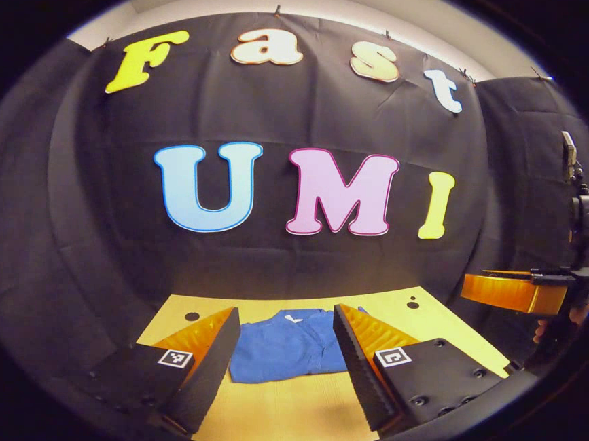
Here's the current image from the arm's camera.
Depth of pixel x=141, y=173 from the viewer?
54.7 cm
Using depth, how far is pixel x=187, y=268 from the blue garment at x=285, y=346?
44.6 cm
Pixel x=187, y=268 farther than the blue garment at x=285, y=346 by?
16.5 cm
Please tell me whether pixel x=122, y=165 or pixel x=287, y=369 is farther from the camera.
pixel x=122, y=165
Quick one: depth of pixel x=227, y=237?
67.2 cm
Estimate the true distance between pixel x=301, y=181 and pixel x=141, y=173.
50.9 cm
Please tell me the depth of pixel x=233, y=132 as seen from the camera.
57.4 cm
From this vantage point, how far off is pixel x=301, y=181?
64.9 cm
